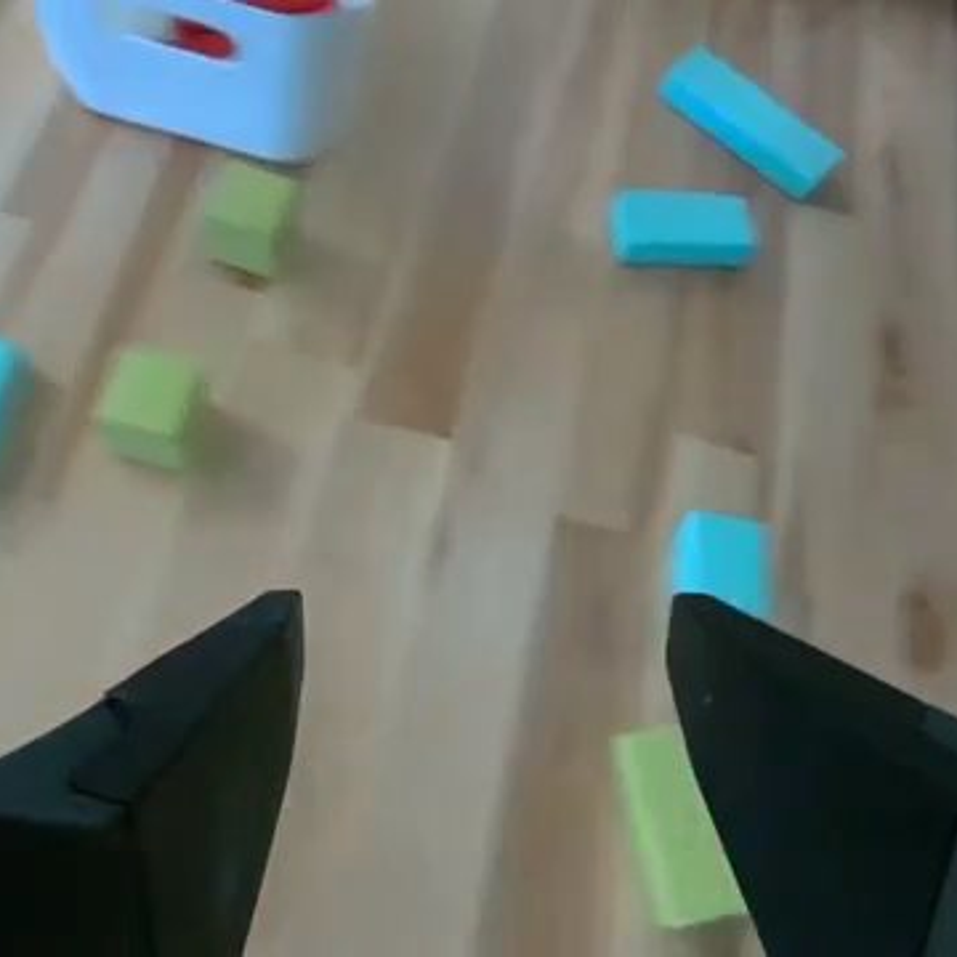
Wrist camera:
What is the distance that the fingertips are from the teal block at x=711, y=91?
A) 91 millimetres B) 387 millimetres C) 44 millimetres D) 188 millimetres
B
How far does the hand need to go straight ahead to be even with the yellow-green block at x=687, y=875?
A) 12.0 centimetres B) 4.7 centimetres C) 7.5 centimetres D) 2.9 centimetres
A
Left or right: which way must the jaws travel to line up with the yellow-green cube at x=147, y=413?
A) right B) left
B
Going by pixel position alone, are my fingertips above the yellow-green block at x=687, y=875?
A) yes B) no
A
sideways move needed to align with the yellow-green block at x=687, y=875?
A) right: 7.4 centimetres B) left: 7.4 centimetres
A
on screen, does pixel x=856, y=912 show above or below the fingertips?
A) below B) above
A
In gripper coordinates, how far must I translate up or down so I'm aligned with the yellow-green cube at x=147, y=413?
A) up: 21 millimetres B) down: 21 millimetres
B
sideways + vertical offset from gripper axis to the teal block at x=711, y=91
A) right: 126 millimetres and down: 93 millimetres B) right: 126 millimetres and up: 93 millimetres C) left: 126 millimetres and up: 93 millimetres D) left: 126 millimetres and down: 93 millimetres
B
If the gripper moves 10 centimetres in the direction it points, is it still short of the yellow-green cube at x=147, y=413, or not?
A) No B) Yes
B
